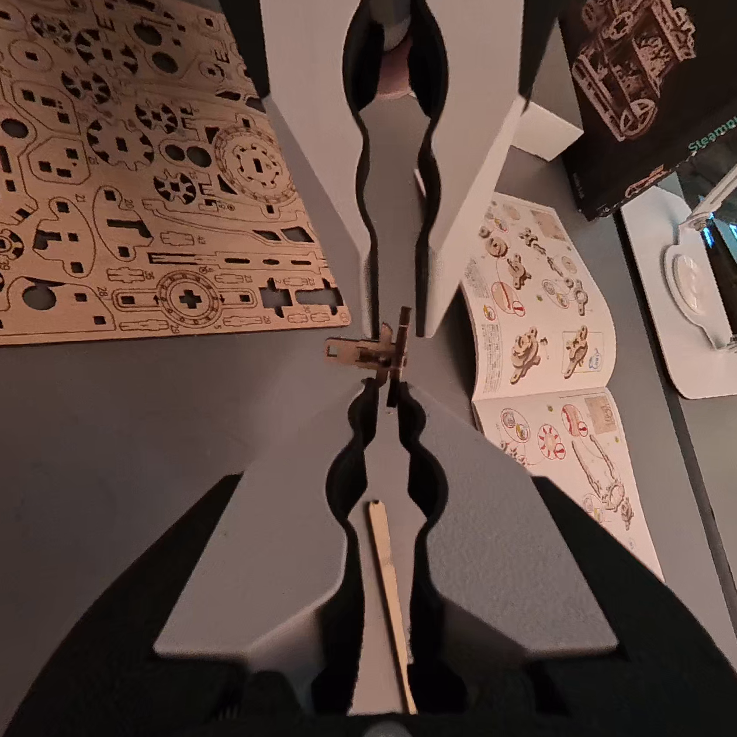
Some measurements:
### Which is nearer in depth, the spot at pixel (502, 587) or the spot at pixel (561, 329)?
the spot at pixel (502, 587)

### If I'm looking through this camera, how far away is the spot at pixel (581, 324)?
12.5 in

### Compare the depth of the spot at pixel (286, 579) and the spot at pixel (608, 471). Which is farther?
the spot at pixel (608, 471)

